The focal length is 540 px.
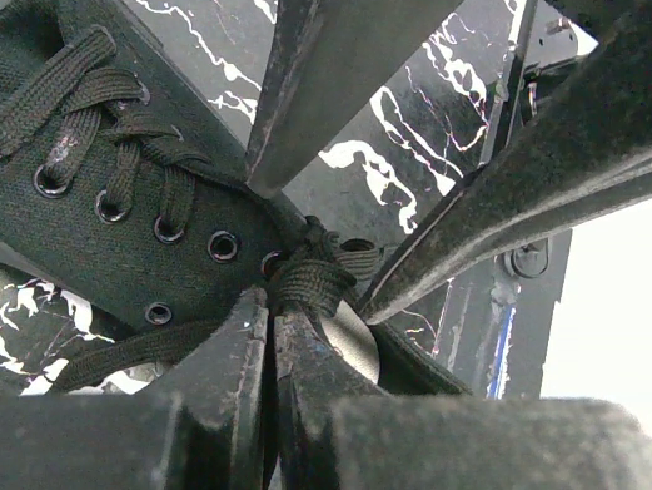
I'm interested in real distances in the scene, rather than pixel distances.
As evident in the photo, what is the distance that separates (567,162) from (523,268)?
0.316m

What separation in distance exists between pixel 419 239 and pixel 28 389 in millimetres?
134

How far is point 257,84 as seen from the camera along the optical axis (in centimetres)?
23.5

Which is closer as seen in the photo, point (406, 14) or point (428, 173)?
point (406, 14)

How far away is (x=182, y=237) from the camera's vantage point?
14.9 cm

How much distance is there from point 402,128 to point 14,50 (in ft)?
0.699

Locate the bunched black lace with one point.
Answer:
[315, 280]

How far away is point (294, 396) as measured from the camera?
7.8 cm

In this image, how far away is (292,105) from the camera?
0.372 ft

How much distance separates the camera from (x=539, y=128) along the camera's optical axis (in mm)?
80

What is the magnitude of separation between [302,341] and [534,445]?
73 millimetres

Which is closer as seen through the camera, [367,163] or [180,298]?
[180,298]

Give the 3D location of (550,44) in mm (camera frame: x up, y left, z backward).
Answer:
(150, -167, -416)

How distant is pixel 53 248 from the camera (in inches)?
5.36

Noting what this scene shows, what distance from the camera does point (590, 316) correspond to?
45.0cm

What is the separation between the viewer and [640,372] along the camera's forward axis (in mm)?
519

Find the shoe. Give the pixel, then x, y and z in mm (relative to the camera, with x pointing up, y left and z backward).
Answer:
(8, 94), at (36, 75, -121)

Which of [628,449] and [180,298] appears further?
[180,298]

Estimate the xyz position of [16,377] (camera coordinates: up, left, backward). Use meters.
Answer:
(-0.041, 0.096, -0.160)
